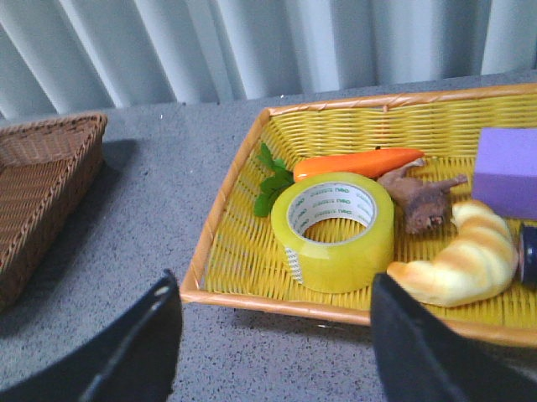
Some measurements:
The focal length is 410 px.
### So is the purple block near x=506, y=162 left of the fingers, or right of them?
right

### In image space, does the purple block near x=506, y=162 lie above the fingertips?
yes

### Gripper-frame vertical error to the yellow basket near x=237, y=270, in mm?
down: 130 millimeters

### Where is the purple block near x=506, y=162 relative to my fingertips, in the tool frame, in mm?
right: 203 millimeters; down: 30 millimeters; forward: 238 millimeters

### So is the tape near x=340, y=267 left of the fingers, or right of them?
right

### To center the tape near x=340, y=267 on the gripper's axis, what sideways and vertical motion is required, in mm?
right: 58 millimeters; down: 106 millimeters

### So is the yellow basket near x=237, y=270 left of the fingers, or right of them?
left

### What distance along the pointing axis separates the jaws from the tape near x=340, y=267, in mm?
195 millimeters

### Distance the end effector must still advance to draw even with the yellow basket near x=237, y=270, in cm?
23.2 centimeters

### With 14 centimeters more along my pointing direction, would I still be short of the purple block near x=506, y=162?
yes

